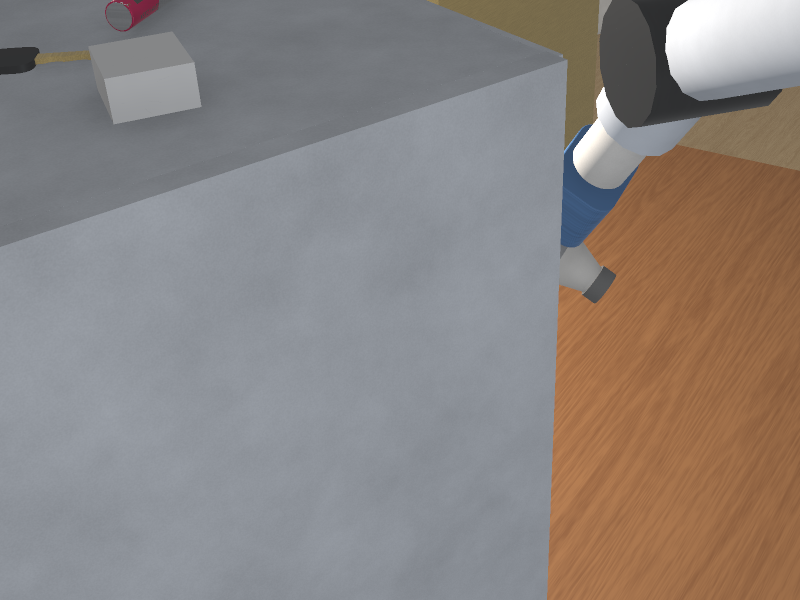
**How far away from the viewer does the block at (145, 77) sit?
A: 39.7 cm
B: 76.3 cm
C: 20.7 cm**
A

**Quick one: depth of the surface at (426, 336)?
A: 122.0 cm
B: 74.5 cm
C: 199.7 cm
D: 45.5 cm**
D

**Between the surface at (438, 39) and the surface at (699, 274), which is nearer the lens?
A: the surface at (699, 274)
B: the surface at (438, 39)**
B

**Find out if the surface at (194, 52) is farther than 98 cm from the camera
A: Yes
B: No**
B

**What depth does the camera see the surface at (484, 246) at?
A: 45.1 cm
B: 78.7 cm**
A

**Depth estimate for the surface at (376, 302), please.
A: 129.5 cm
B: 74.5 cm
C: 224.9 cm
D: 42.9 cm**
D

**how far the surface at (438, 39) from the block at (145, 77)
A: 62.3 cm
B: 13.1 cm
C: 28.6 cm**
B

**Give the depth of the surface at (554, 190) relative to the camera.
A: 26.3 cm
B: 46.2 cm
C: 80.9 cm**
B

